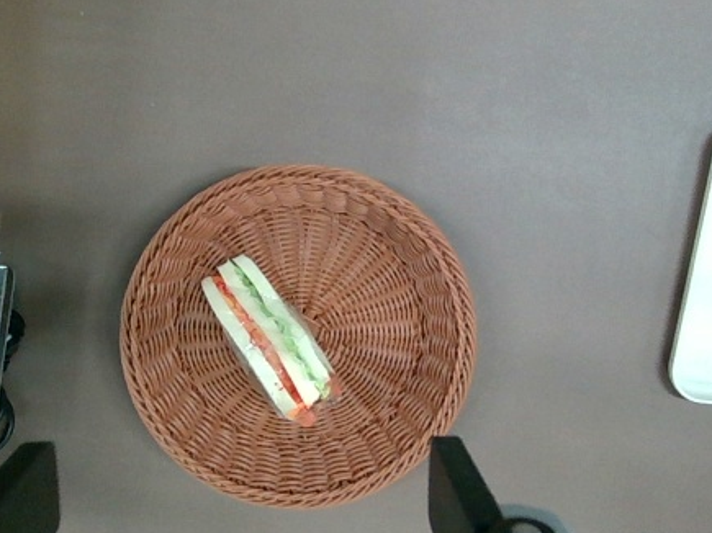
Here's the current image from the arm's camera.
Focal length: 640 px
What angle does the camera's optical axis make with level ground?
79 degrees
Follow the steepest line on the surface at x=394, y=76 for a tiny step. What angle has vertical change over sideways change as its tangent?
0 degrees
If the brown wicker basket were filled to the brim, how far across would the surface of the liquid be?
11 inches
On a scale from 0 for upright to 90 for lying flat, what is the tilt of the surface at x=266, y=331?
40 degrees
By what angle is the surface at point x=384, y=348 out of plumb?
88 degrees
